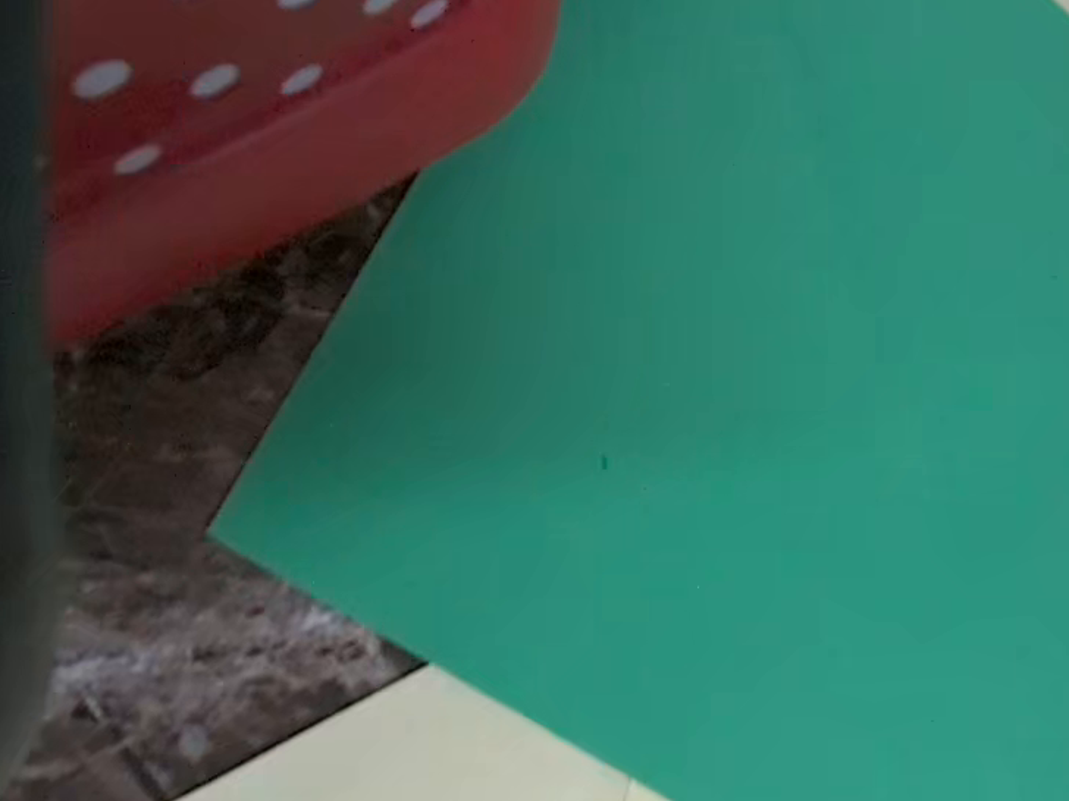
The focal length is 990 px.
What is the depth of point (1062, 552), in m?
0.220
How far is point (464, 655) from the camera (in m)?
0.180
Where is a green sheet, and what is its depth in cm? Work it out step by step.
Pixel: (762, 429)
Opposite edges: (618, 767), (1055, 8)
Size in the image = sqrt((1055 - 618)^2 + (767 - 8)^2) = 876 px
Physical size: about 18.8 cm
Depth = focal length * physical size / size in the image = 990 * 18.8 / 876 = 21.2 cm
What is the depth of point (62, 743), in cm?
16.1
